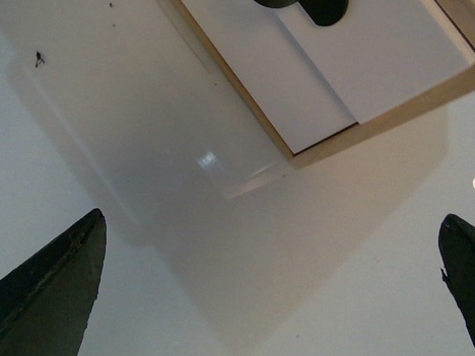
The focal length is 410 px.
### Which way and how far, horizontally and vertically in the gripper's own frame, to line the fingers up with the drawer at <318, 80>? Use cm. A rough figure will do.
Right 4 cm; down 3 cm

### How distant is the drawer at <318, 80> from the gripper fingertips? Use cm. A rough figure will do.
Approximately 17 cm

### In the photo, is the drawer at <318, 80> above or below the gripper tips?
Above

